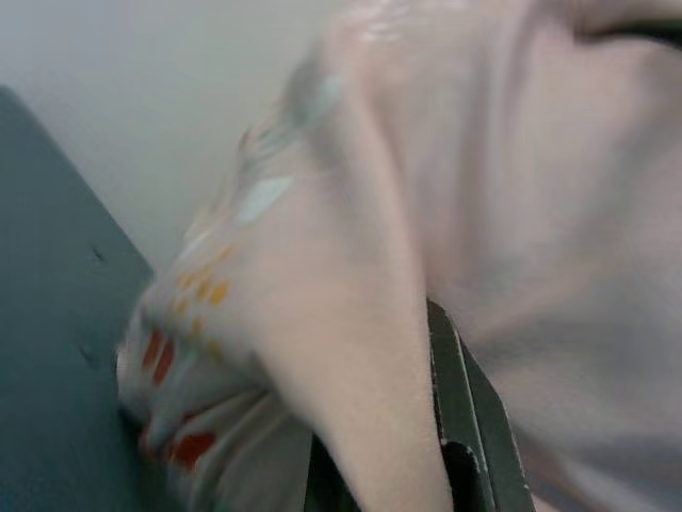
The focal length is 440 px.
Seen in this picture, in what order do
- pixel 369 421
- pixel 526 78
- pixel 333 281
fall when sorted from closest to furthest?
pixel 369 421, pixel 333 281, pixel 526 78

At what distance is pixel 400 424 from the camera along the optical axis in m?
0.06

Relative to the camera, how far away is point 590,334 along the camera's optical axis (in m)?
0.08

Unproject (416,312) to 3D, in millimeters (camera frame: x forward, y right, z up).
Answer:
(75, 13, -10)

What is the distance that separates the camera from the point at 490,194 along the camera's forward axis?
10.0 centimetres

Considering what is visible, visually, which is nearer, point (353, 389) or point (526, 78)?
point (353, 389)

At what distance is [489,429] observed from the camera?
0.219ft

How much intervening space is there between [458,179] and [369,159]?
2.2 centimetres

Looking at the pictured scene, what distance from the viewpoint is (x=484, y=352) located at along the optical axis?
0.290 ft

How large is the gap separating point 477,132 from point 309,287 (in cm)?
6.0

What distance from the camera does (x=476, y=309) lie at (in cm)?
9.2

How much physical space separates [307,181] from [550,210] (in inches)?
2.29

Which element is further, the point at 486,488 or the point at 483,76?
the point at 483,76

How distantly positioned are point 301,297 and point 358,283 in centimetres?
1.1

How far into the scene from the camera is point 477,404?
69 millimetres

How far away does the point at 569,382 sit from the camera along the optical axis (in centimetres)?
8.1

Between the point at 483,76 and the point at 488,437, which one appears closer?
the point at 488,437

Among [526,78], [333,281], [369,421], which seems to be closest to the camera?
[369,421]

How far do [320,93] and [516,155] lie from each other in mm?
58

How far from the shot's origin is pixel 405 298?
7.7 centimetres

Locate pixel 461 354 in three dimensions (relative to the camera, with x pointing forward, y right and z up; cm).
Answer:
(7.4, 2.0, -1.7)

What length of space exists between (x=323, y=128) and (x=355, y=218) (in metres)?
0.04

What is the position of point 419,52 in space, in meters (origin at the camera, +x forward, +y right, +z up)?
(0.130, 0.023, 0.061)
